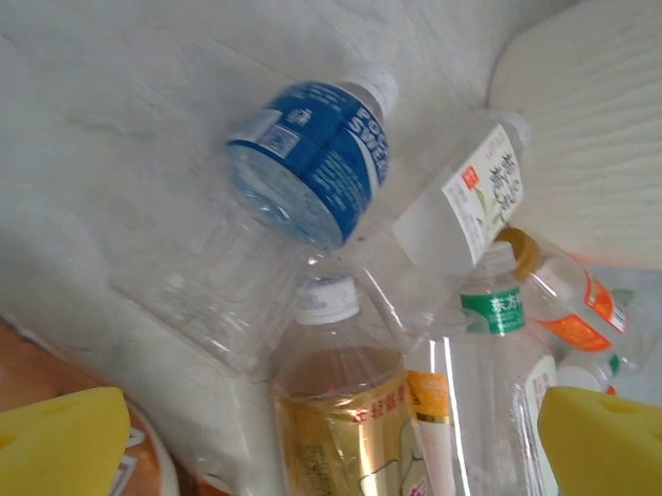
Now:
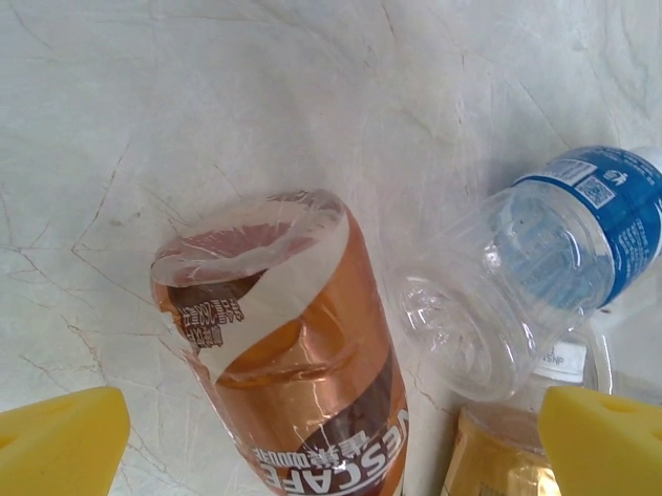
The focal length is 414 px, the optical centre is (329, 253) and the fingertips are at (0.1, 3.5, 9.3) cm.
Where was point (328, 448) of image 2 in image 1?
out of view
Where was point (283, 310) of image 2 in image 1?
out of view
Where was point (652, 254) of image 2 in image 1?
[364, 177]
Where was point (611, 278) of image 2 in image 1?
[328, 216]
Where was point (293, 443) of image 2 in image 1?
out of view
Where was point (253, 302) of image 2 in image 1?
out of view
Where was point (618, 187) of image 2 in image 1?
[303, 127]
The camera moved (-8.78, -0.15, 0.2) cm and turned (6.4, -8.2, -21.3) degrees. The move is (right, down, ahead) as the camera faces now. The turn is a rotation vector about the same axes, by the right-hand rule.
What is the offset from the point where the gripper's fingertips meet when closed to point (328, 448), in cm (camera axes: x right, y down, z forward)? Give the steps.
Same point in image 1: out of view, so can't triangulate
Depth by eye ≈ 10.8 cm
Right of the camera = (x − centre x) × depth / focal length = (328 − 329) × 10.8 / 414 = 0.0 cm
Down from the camera = (y − centre y) × depth / focal length = (448 − 253) × 10.8 / 414 = 5.1 cm
From the fingertips = (right, down, depth) − fingertips = (0.0, 5.1, 10.8) − (0.1, 3.5, 9.3) = (-0.1, 1.6, 1.5) cm
Would closing now pinch that exact spot? no
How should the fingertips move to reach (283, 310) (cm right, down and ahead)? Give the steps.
Same point in image 1: out of view, so can't triangulate
Depth by eye ≈ 9.4 cm
Right of the camera = (x − centre x) × depth / focal length = (283 − 329) × 9.4 / 414 = -1.0 cm
Down from the camera = (y − centre y) × depth / focal length = (310 − 253) × 9.4 / 414 = 1.3 cm
From the fingertips = (right, down, depth) − fingertips = (-1.0, 1.3, 9.4) − (0.1, 3.5, 9.3) = (-1.1, -2.2, 0.1) cm
Would closing now pinch that exact spot? no
